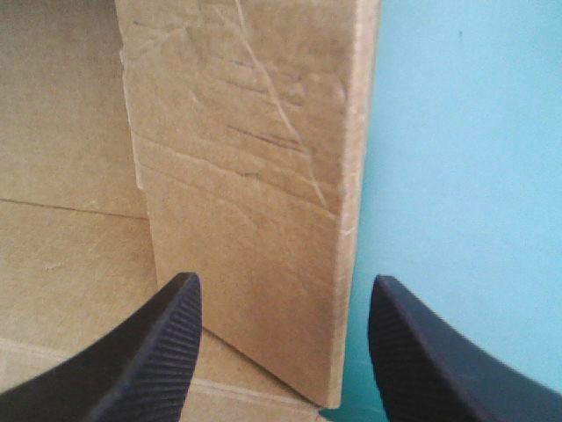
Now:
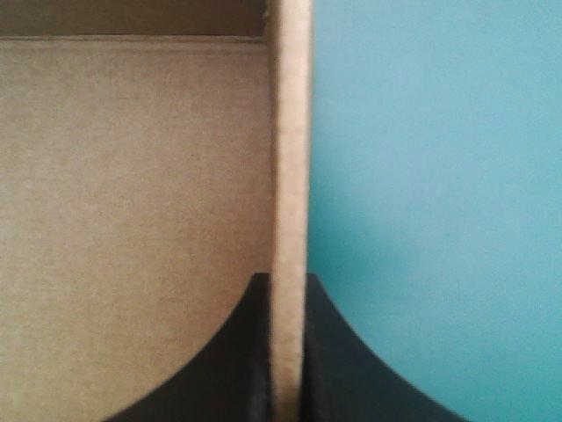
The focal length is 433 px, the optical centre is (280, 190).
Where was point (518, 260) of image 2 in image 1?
out of view
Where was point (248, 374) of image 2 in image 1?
on the gripper
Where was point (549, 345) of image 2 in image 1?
out of view
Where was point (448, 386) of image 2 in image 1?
out of view
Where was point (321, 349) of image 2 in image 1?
on the gripper
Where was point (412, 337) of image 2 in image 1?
out of view
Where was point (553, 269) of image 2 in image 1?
out of view
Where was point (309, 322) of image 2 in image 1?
on the gripper
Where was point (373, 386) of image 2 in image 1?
on the gripper
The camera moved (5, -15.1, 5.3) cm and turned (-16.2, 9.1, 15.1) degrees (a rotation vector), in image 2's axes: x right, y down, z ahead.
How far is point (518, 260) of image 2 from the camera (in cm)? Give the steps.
In image 1: out of view, so can't triangulate
Depth: about 19.5 cm
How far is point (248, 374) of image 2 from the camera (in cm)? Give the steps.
In image 1: it moves with the camera, so can't triangulate
Depth: about 7.2 cm
